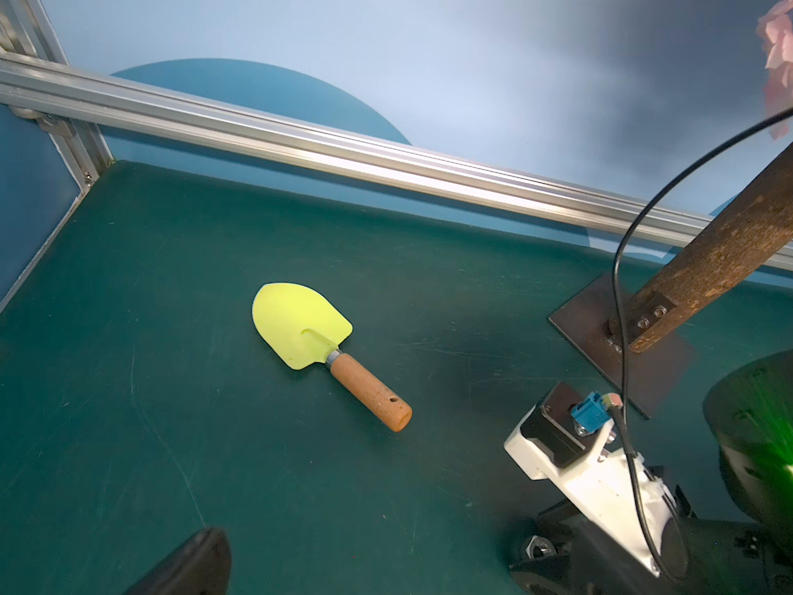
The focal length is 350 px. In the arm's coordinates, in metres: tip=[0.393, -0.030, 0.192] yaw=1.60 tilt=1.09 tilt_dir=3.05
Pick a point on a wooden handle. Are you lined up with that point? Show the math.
Wooden handle: pixel (365, 386)
Where the gripper would land if lowered vertically: (343, 565)
Error right in the image: about 0.006 m
Error up in the image: about 0.114 m
Image right, in the arm's axes = (cos(yaw), sin(yaw)) = (cos(1.60), sin(1.60)) = (-0.029, 1.000)
Image up, in the arm's axes = (-sin(yaw), cos(yaw)) = (-1.000, -0.029)
Move = error right * image right + error up * image up = 0.006 * (-0.029, 1.000) + 0.114 * (-1.000, -0.029) = (-0.114, 0.003) m
New position = tip + move = (0.393, -0.030) + (-0.114, 0.003) = (0.279, -0.027) m
Distance to move = sqrt((-0.114)^2 + 0.003^2) = 0.114 m
Lined up (within 0.02 m)? 0.114 >= 0.02, so no
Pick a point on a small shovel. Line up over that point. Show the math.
Small shovel: pixel (303, 327)
Where the gripper would land if lowered vertically: (343, 565)
Error right in the image: about -0.052 m
Error up in the image: about 0.174 m
Image right, in the arm's axes = (cos(yaw), sin(yaw)) = (cos(1.60), sin(1.60)) = (-0.029, 1.000)
Image up, in the arm's axes = (-sin(yaw), cos(yaw)) = (-1.000, -0.029)
Move = error right * image right + error up * image up = -0.052 * (-0.029, 1.000) + 0.174 * (-1.000, -0.029) = (-0.172, -0.057) m
New position = tip + move = (0.393, -0.030) + (-0.172, -0.057) = (0.221, -0.087) m
Distance to move = sqrt((-0.172)^2 + (-0.057)^2) = 0.181 m
Lined up before the move (within 0.02 m)? 0.181 >= 0.02, so no
